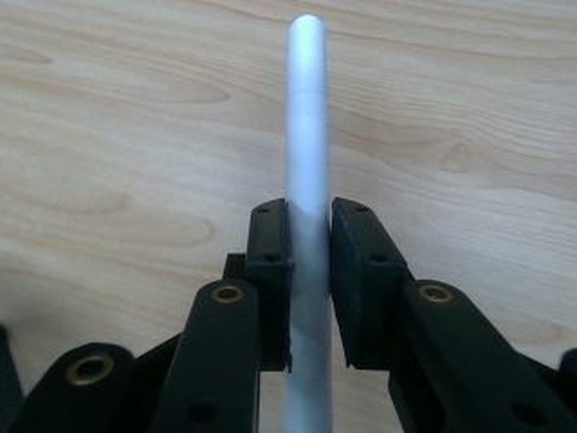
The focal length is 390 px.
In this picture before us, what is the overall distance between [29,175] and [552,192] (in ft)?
0.74

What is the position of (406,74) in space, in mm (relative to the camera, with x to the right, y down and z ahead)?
(54, -65, 182)

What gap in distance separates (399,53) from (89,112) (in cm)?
15.0

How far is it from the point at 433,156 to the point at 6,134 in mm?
199

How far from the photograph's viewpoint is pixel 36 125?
0.601 feet

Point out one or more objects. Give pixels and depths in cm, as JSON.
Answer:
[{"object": "light wooden tabletop", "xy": [67, 134], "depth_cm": 18.1}]

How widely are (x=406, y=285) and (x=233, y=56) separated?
154mm

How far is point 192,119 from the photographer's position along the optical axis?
0.589ft

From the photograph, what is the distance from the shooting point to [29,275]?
15.9 cm

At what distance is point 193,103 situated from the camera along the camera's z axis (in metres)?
0.18

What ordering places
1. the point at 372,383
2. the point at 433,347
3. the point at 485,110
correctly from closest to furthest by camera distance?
the point at 433,347 < the point at 372,383 < the point at 485,110

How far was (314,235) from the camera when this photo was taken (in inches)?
4.13

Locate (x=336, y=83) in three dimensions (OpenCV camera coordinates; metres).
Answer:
(0.022, -0.061, 0.182)

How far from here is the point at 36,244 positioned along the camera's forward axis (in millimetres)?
164

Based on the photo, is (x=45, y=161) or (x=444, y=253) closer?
(x=444, y=253)

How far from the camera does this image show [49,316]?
15.4 centimetres

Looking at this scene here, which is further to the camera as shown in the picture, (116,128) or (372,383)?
(116,128)

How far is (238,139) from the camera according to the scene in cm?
17.5
